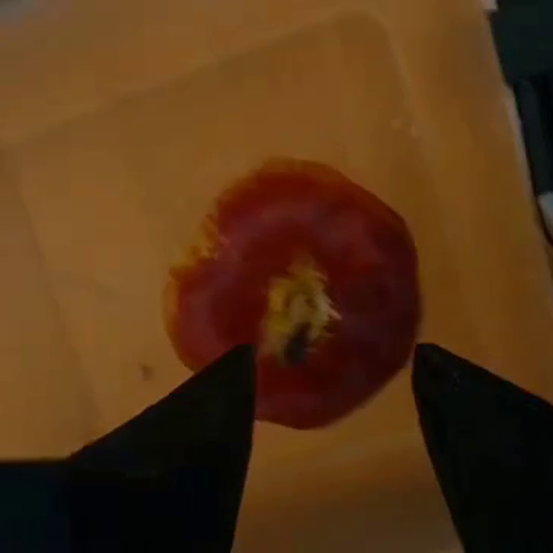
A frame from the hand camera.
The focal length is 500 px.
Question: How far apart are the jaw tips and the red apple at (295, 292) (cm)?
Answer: 2.6 cm

